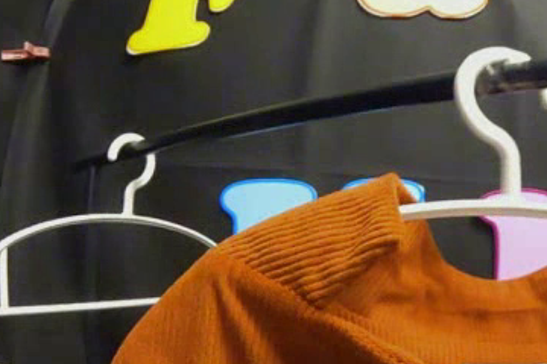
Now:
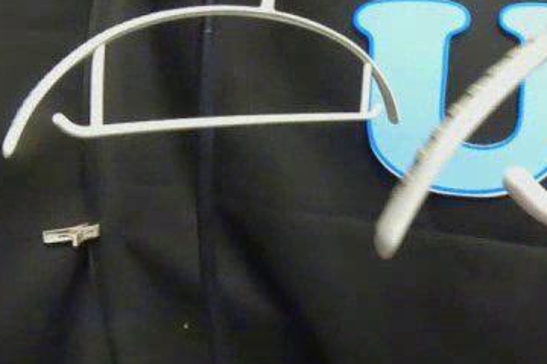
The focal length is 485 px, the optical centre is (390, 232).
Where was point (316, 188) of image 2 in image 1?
hidden
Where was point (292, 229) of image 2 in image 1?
out of view
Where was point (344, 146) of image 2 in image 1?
hidden
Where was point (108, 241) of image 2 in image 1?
out of view
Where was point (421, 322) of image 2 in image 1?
out of view
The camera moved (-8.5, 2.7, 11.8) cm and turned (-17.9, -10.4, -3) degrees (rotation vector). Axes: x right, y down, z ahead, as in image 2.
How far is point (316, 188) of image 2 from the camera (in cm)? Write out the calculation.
Same point in image 1: hidden, so can't triangulate
Depth by eye ≈ 70.8 cm
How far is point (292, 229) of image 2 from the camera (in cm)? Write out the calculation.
Same point in image 1: out of view, so can't triangulate
Depth by eye ≈ 73.3 cm
